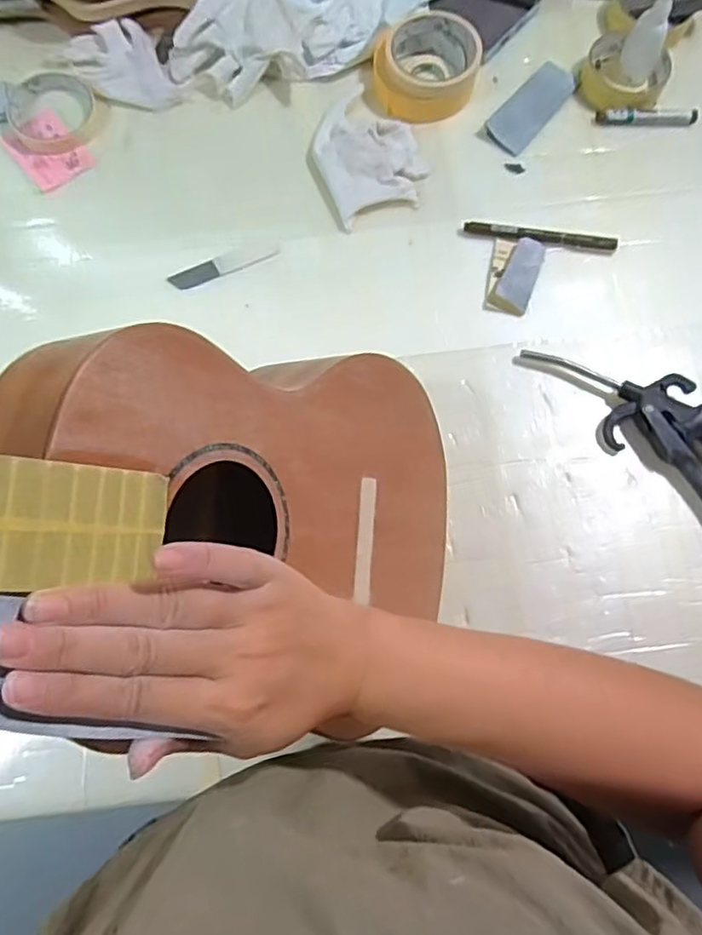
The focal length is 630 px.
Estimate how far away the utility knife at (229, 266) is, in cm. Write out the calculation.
Edge pixels: (172, 285), (273, 247)
Real size parallel to the image plane ≈ 9.8 cm
Apparent size = sqrt((273 - 172)^2 + (285 - 247)^2) = 108 px
Distance = focal length * real size / apparent size = 630 * 9.8 / 108 = 57.2 cm
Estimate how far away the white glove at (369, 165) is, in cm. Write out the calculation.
Edge pixels: (352, 80), (403, 203)
Real size parallel to the image plane ≈ 12.5 cm
Apparent size = sqrt((403 - 352)^2 + (203 - 80)^2) = 133 px
Distance = focal length * real size / apparent size = 630 * 12.5 / 133 = 59.2 cm
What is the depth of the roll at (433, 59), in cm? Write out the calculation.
Edge pixels: (426, 9), (426, 123)
Real size parallel to the image plane ≈ 10.8 cm
Apparent size = 123 - 9 = 114 px
Distance = focal length * real size / apparent size = 630 * 10.8 / 114 = 59.7 cm
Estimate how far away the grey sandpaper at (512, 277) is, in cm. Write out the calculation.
Edge pixels: (530, 238), (503, 312)
Real size parallel to the image plane ≈ 7.0 cm
Apparent size = sqrt((530 - 503)^2 + (312 - 238)^2) = 79 px
Distance = focal length * real size / apparent size = 630 * 7.0 / 79 = 55.8 cm
